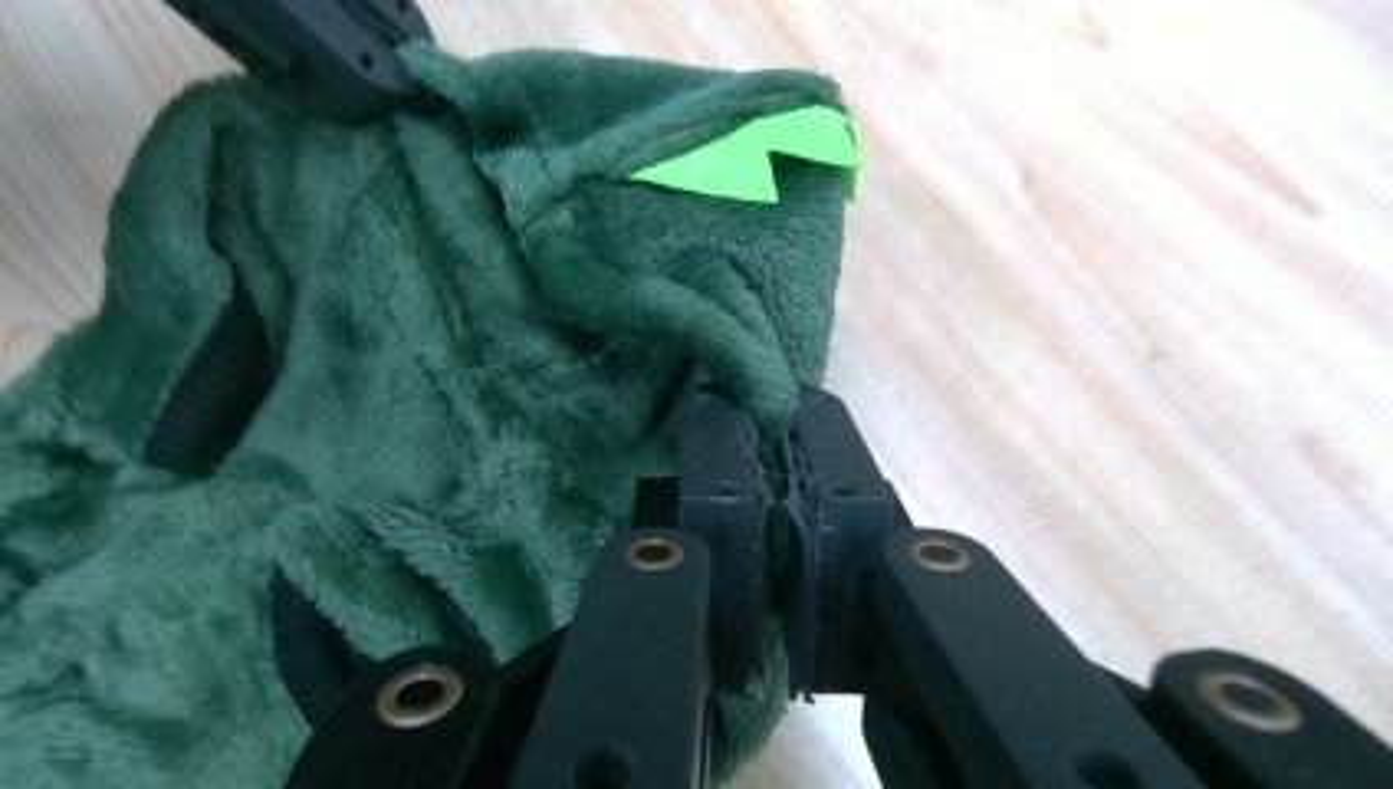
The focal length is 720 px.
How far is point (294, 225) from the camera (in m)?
0.134
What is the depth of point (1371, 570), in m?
0.153
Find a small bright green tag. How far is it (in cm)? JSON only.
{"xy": [727, 169], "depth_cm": 10.4}
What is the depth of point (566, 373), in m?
0.121
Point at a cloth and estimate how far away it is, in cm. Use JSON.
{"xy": [379, 366], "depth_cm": 12.4}
